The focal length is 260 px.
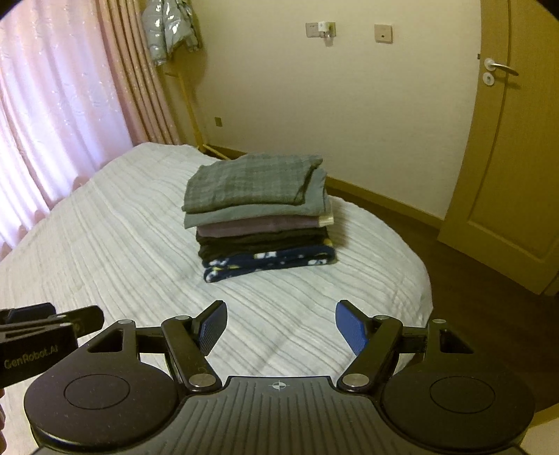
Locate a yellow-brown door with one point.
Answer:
[506, 158]

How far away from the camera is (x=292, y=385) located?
0.191ft

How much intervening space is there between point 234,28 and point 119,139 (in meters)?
1.123

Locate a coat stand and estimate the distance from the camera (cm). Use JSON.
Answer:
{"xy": [190, 109], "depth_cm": 183.3}

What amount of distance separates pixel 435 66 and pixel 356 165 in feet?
2.561

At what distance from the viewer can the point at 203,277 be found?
0.601 m

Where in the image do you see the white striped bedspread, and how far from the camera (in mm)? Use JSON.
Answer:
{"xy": [122, 251], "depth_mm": 669}

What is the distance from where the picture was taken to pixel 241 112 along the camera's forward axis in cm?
174.2

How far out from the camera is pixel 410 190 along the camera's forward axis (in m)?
1.324

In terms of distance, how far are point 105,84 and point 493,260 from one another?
270.2cm

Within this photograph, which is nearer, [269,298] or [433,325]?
[433,325]

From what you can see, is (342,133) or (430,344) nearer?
(430,344)

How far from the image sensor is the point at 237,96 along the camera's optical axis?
5.417 feet

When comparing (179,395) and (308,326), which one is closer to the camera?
(179,395)

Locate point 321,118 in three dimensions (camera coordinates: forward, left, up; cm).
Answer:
(139.8, -26.9, 76.7)

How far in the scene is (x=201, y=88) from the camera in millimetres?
1794

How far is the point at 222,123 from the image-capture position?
194.3 centimetres

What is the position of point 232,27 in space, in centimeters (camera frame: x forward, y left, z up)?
(125.7, 29.1, 145.9)

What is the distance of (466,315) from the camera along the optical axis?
0.978 meters

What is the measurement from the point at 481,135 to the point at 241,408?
1.255 metres
